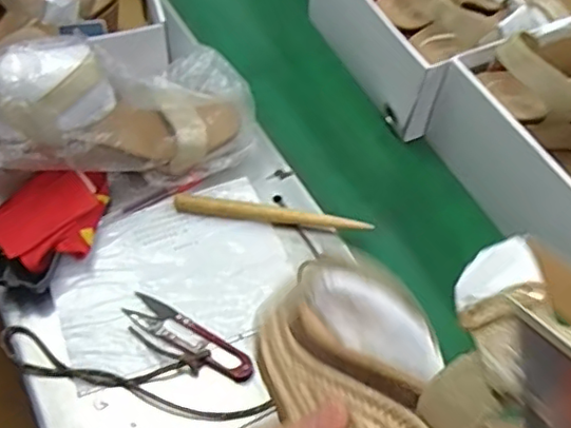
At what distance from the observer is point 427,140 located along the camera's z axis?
66.6 centimetres

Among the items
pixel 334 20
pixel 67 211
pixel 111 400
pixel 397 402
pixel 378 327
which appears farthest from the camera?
pixel 334 20

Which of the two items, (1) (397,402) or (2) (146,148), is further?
(2) (146,148)

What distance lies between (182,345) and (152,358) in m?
0.026

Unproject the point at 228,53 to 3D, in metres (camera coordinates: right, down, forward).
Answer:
(-0.064, -0.181, 0.707)

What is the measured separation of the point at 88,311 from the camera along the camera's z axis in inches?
20.78

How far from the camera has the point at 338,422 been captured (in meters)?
0.251

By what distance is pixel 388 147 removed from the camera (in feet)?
2.166

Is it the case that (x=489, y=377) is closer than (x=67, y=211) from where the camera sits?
Yes

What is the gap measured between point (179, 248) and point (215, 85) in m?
0.157

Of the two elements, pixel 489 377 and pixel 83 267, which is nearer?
pixel 489 377

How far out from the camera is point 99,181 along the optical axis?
0.568 metres

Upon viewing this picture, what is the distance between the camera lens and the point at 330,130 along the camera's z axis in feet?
2.179

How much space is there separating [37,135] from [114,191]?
0.098 m

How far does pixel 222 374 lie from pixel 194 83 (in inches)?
10.38

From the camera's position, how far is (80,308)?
0.528 m

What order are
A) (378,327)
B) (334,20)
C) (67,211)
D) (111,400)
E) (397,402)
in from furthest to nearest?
(334,20)
(67,211)
(111,400)
(378,327)
(397,402)

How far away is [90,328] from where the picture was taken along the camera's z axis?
52.0 cm

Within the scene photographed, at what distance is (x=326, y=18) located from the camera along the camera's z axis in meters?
0.712

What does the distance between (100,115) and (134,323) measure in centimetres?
18.3

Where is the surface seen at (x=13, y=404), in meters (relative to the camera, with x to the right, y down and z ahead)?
(-0.692, 0.486, 1.561)

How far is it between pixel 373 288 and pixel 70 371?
0.954ft

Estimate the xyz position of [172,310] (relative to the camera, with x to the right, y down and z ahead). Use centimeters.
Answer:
(-9.7, 8.2, 53.7)
